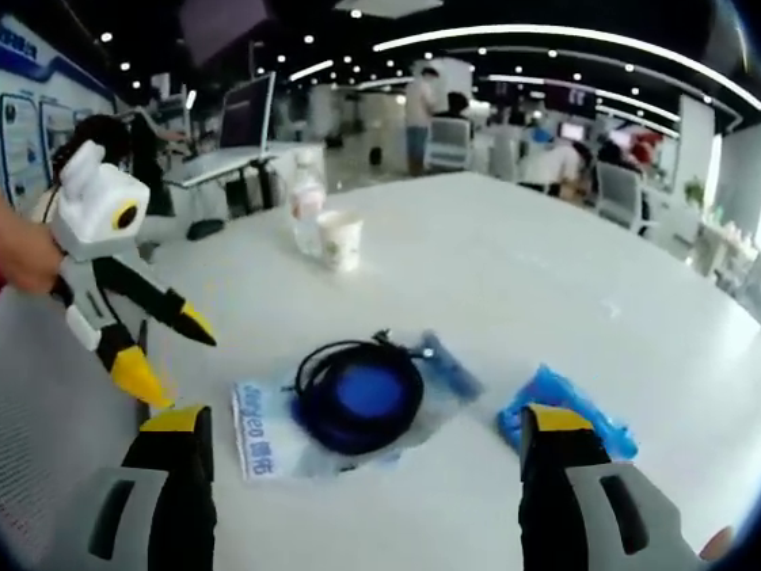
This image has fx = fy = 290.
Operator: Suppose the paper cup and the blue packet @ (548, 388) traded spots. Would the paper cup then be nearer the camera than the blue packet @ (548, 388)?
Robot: yes
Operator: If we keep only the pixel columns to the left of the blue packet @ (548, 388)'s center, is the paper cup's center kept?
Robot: yes
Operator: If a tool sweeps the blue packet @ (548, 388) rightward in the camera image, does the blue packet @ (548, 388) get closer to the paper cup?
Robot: no
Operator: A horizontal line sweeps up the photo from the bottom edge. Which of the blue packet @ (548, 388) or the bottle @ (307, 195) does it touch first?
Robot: the blue packet
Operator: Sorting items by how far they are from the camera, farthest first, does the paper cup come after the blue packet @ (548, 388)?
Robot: no
